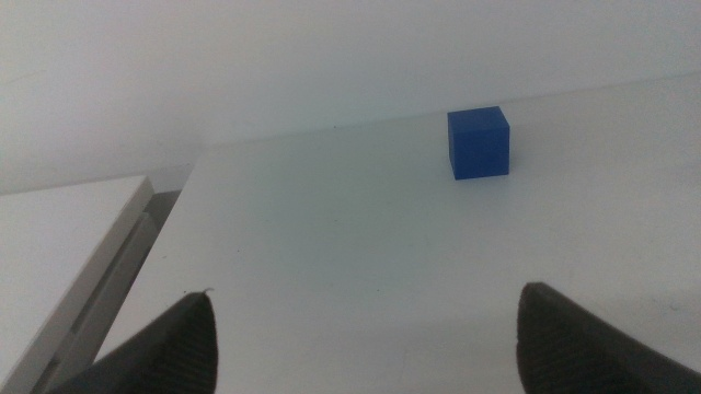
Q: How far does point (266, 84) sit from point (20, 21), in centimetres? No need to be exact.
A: about 28 centimetres
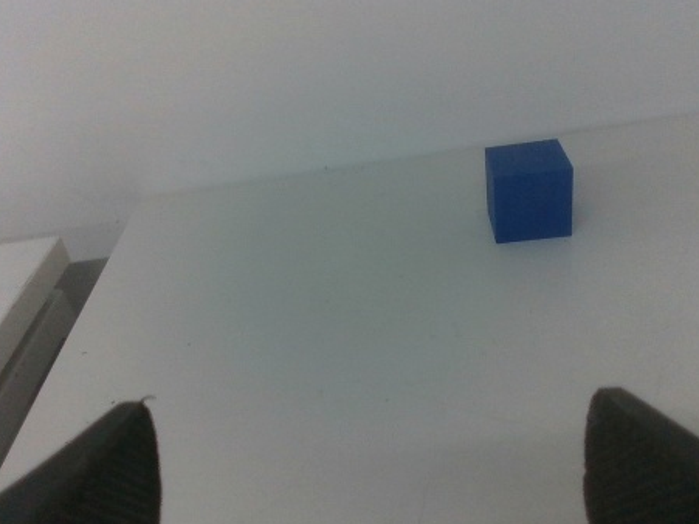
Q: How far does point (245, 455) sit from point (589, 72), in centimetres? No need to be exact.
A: about 43 centimetres
